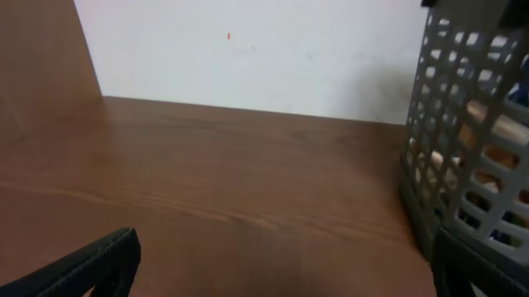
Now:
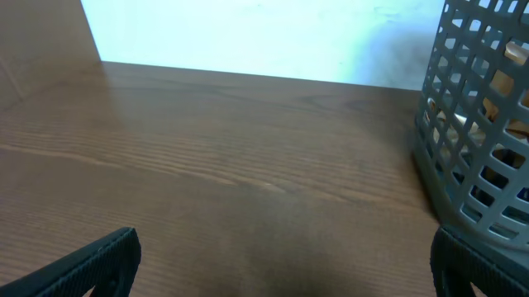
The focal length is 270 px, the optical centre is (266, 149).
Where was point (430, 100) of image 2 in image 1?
[412, 140]
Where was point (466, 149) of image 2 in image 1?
[443, 189]
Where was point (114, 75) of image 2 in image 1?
[116, 111]
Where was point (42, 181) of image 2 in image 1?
[42, 220]
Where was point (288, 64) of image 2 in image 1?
[281, 101]
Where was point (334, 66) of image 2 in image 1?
[324, 102]
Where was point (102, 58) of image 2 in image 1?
[104, 94]
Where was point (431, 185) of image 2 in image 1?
[417, 221]
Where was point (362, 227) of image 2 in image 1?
[352, 264]
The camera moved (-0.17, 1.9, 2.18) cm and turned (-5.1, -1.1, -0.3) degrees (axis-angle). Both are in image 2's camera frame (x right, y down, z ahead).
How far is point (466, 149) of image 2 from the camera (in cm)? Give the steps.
In image 1: (443, 189)
Lens distortion: small
Corrected for the turn = (443, 189) rotated by (5.1, 1.1, 0.3) degrees = (449, 166)
Disparity in x = 449 - 466 = -17 px
Pixels from centre = 449 - 266 = 183 px
Depth = (focal length × move right - pixels from centre × move ahead) / disparity = (270 × (-0.17) - 183 × 2.18) / (-17) = (-45.9 - 398.94) / (-17) = -444.84 / (-17) = 26.2 cm
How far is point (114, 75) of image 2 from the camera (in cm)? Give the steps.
In image 1: (116, 111)
Lens distortion: small
Corrected for the turn = (116, 111) rotated by (5.1, 1.1, 0.3) degrees = (121, 86)
Disparity in y = 86 - 75 = 11 px
Pixels from centre = 86 - 149 = -63 px
Depth = (focal length × move down - pixels from centre × move ahead) / disparity = (270 × 1.9 - (-63) × 2.18) / 11 = (513 - (-137.34)) / 11 = 650.34 / 11 = 59.1 cm
